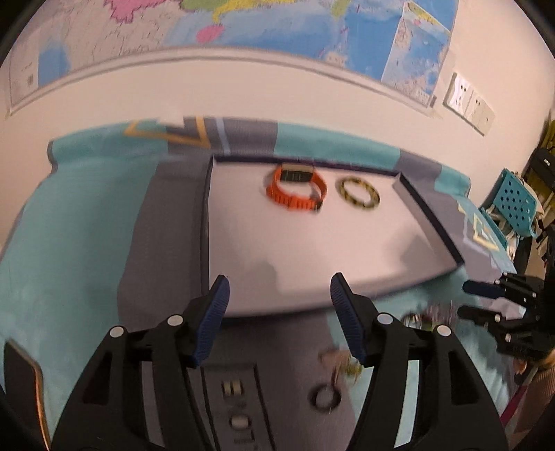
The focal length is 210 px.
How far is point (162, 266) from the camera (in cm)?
15.8
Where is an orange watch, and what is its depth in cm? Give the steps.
Position in the image: (288, 172)
Opposite edges: (269, 184), (327, 189)
Apparent size = √((327 - 269)² + (189 - 184)²) = 58 px
True size ≈ 6.9 cm
Depth = focal length × true size / apparent size = 210 × 6.9 / 58 = 25.0 cm
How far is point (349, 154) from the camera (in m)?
0.347
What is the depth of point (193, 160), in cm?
26.5
